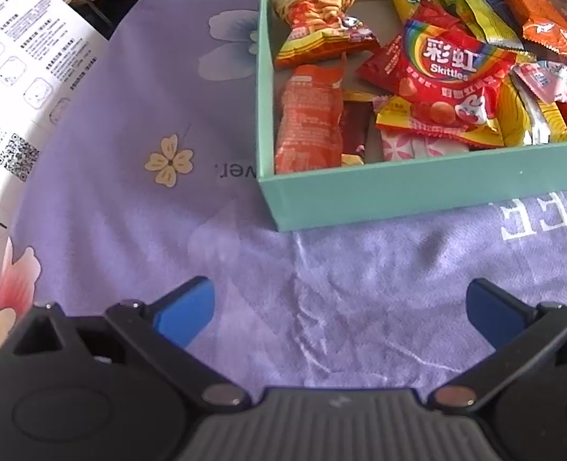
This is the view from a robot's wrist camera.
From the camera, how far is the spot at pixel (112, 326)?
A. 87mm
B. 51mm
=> A
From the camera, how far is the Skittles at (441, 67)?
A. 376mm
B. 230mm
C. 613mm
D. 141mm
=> B
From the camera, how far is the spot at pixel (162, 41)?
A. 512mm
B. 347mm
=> B
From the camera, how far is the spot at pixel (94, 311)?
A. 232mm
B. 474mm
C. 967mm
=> A
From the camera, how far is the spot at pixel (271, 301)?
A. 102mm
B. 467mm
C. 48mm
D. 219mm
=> D
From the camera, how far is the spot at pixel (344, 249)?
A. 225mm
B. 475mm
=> A
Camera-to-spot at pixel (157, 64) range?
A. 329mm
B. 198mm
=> A
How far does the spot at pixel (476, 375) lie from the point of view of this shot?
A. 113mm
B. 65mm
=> B
